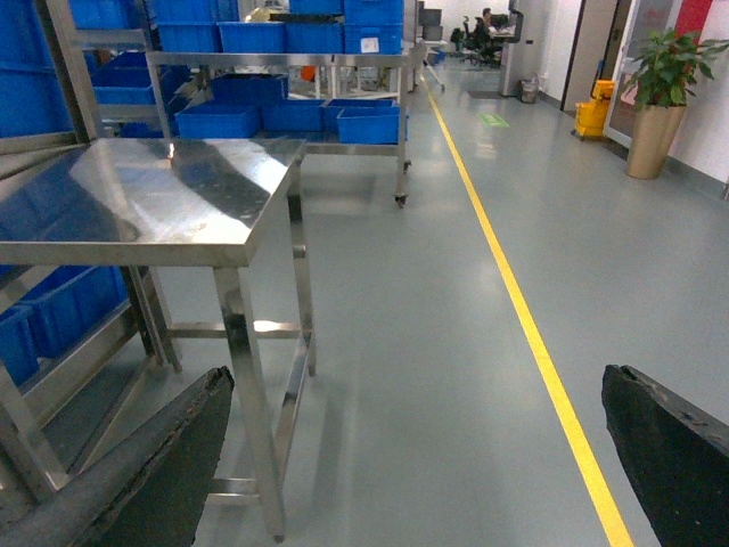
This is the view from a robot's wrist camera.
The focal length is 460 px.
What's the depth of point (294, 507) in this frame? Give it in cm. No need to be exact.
It's about 117 cm away.
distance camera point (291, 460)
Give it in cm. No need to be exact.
Approximately 130 cm.
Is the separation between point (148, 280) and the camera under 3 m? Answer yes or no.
Yes.
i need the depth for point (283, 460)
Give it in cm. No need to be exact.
Roughly 108 cm.
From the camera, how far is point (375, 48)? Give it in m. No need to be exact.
Point (375, 48) sits about 2.71 m away.
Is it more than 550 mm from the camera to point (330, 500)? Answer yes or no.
Yes.
